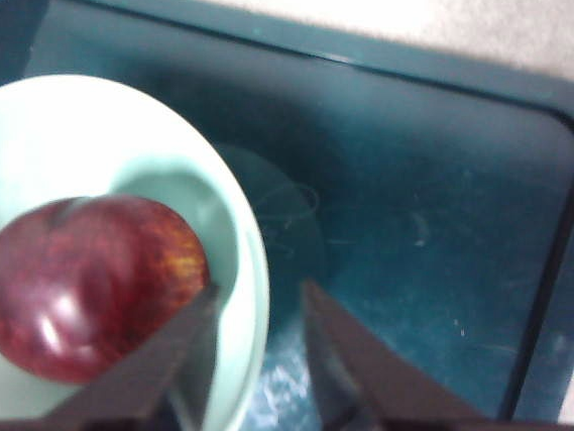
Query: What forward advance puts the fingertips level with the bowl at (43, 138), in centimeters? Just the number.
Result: 3.0
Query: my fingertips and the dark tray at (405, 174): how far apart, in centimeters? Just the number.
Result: 6.6
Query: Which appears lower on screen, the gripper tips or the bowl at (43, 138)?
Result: The gripper tips
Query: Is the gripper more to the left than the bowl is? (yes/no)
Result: No
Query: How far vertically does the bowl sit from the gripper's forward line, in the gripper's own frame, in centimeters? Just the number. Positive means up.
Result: +3.6
